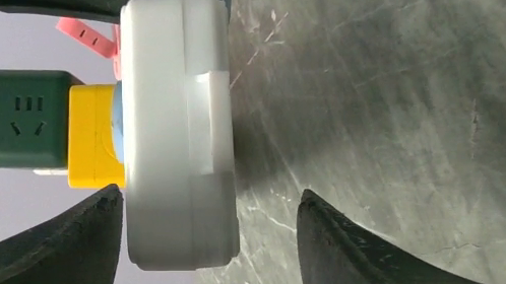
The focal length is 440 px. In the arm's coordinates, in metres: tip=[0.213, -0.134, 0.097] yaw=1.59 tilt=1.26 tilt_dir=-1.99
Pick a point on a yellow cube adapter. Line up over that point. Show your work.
Yellow cube adapter: at (96, 170)
Where the gripper would land: (426, 156)
Gap right in the picture: about -0.094 m
Gap up in the picture: about -0.035 m
Picture right, in the arm's axes = (cos(yaw), sin(yaw)) = (cos(1.59), sin(1.59)) = (-0.019, 1.000)
Picture up, in the arm's axes = (-sin(yaw), cos(yaw)) = (-1.000, -0.019)
Move = gap right * picture right + gap up * picture up = -0.094 * (-0.019, 1.000) + (-0.035) * (-1.000, -0.019) = (0.037, -0.093) m
Target = tip + move = (0.213, -0.134) + (0.037, -0.093) = (0.250, -0.227) m
Distance to move = sqrt(0.037^2 + (-0.093)^2) = 0.100 m
Lined up to begin with (within 0.02 m)? 0.100 >= 0.02, so no
